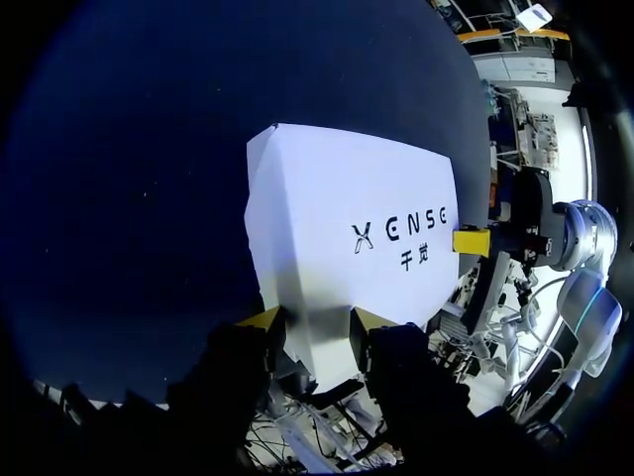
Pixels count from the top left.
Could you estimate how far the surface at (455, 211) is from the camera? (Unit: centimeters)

18.3 cm or so.

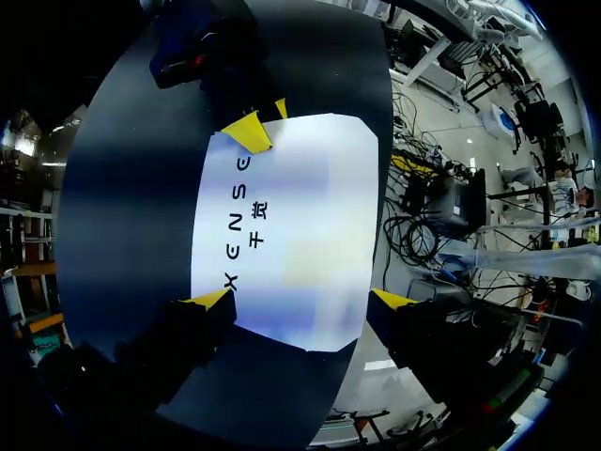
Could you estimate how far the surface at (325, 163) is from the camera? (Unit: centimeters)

15.3 cm or so.

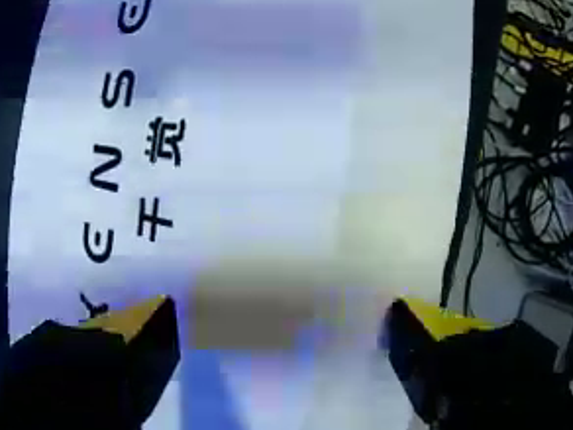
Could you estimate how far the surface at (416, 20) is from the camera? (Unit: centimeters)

11.2 cm or so.

